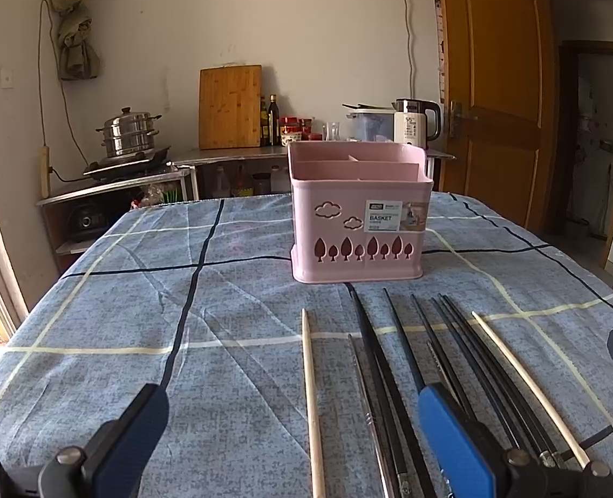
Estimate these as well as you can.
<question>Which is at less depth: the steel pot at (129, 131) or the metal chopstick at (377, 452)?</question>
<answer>the metal chopstick</answer>
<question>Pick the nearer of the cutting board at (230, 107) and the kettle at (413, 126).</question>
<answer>the kettle</answer>
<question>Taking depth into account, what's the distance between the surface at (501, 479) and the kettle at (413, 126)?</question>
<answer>142.1 centimetres</answer>
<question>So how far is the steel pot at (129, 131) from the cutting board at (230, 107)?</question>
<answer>51.3 centimetres</answer>
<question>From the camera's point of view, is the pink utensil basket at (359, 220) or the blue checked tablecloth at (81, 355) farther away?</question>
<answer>the pink utensil basket</answer>
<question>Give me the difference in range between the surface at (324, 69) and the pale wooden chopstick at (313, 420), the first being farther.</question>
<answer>137.8 centimetres</answer>
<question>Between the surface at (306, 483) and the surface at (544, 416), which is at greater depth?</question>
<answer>the surface at (544, 416)</answer>
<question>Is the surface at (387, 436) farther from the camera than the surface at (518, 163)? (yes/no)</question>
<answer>no</answer>
